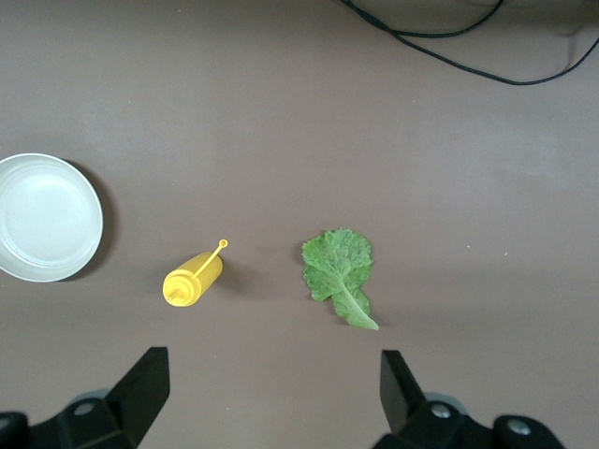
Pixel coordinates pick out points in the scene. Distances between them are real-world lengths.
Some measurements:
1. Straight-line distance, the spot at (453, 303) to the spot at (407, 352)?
11.2 centimetres
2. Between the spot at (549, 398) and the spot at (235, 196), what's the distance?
64.0 centimetres
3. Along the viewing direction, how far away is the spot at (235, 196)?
57.5 centimetres
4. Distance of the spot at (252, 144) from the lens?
56.6 centimetres
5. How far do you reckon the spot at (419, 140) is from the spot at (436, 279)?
22.7 centimetres
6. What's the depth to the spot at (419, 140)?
57.0 centimetres
